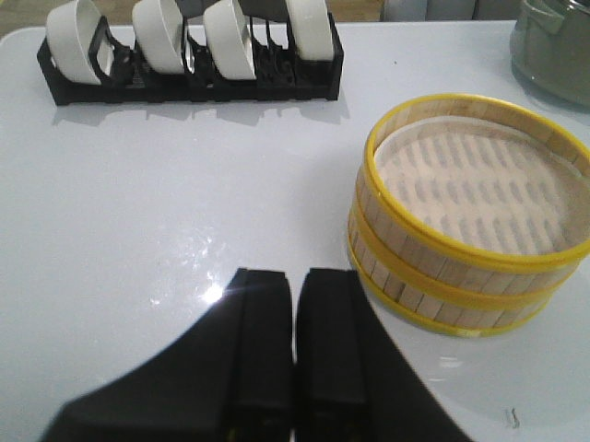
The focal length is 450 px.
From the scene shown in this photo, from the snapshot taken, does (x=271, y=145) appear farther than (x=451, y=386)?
Yes

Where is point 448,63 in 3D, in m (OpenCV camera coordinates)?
(0.251, -0.224, 0.746)

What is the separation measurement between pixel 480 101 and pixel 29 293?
0.49 meters

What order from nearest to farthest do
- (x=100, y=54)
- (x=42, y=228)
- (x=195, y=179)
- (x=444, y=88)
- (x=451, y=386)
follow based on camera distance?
(x=451, y=386) → (x=42, y=228) → (x=195, y=179) → (x=100, y=54) → (x=444, y=88)

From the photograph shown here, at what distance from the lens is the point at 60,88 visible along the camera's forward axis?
612 millimetres

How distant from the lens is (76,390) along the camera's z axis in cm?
37.7

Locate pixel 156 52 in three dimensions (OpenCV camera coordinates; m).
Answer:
(-0.184, -0.195, 0.600)

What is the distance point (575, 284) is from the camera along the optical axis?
47.1cm

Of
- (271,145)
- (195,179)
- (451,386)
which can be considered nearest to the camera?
(451,386)

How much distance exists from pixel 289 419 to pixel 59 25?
2.076ft

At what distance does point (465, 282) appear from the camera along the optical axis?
36.3 centimetres

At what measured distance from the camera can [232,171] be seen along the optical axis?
1.833 ft

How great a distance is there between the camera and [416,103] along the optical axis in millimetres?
464

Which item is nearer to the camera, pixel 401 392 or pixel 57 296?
pixel 401 392

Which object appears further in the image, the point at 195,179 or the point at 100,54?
the point at 100,54

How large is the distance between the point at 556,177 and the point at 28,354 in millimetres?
515

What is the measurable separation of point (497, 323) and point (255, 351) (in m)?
0.39

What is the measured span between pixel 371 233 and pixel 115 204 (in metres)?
0.29

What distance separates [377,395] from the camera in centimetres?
7.3

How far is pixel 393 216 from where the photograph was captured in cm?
36.9

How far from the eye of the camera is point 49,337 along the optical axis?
40.7cm

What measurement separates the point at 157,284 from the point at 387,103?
0.42 meters

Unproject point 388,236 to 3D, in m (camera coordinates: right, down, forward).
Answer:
(0.080, 0.031, 0.389)
